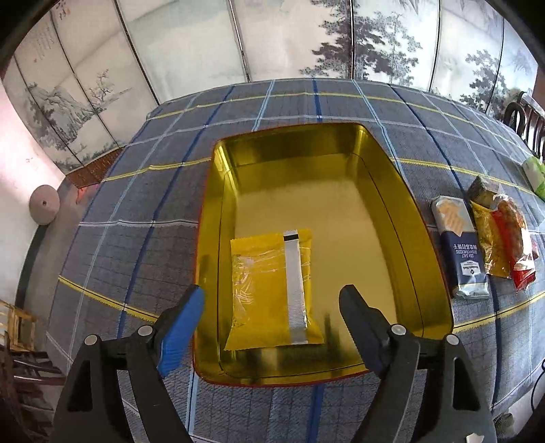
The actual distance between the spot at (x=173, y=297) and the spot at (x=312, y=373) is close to 0.14m.
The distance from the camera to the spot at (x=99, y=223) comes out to 0.26m.
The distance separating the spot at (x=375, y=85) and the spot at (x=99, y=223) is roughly 0.66m.
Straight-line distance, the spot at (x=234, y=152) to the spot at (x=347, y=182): 0.14m.
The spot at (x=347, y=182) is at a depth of 0.22m.
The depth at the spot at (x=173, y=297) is 0.18m.
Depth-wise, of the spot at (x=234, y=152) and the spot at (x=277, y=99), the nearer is the spot at (x=234, y=152).
